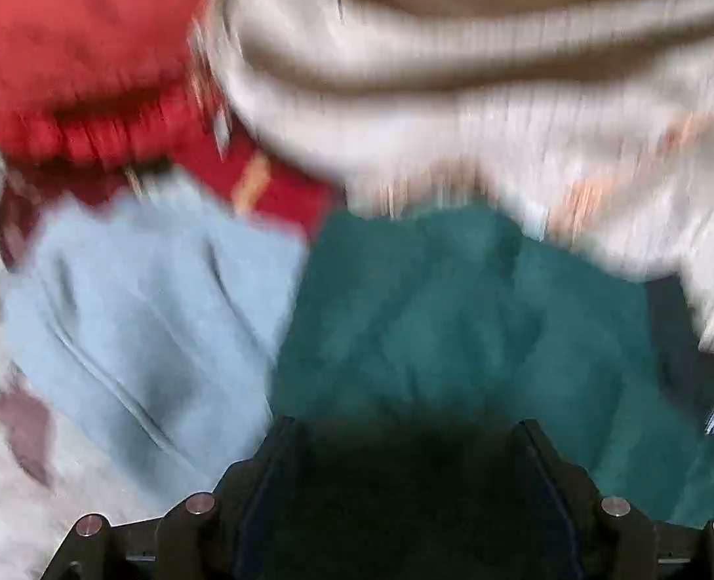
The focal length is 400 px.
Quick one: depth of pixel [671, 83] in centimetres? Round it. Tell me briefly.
Maybe 19 cm.
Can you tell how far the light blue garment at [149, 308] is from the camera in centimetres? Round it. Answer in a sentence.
I'd estimate 16 cm.
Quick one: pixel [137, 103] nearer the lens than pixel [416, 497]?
No
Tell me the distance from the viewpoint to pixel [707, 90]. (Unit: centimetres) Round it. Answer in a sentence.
I'd estimate 17 cm.
